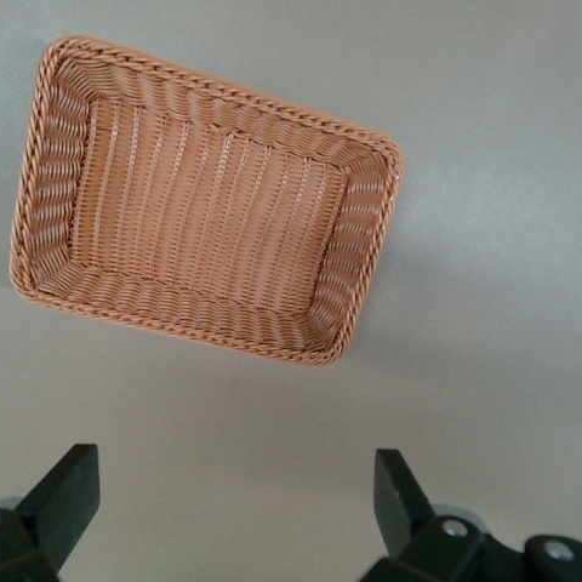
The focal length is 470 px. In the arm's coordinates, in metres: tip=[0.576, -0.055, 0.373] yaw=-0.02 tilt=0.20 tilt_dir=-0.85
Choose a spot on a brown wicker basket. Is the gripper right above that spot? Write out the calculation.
Brown wicker basket: pixel (194, 206)
Going straight down, the gripper lands at: (212, 276)
Error right in the image ≈ -0.015 m
Error up in the image ≈ 0.077 m
Image right, in the arm's axes = (cos(yaw), sin(yaw)) = (cos(-0.02), sin(-0.02)) = (1.000, -0.020)
Image up, in the arm's axes = (-sin(yaw), cos(yaw)) = (0.020, 1.000)
Move = error right × image right + error up × image up = -0.015 × (1.000, -0.020) + 0.077 × (0.020, 1.000) = (-0.013, 0.077) m
Goal = tip + move = (0.576, -0.055) + (-0.013, 0.077) = (0.563, 0.022) m
Length of the move = √((-0.013)² + 0.077²) = 0.078 m
Lined up (within 0.02 m)? 0.078 ≥ 0.02, so no
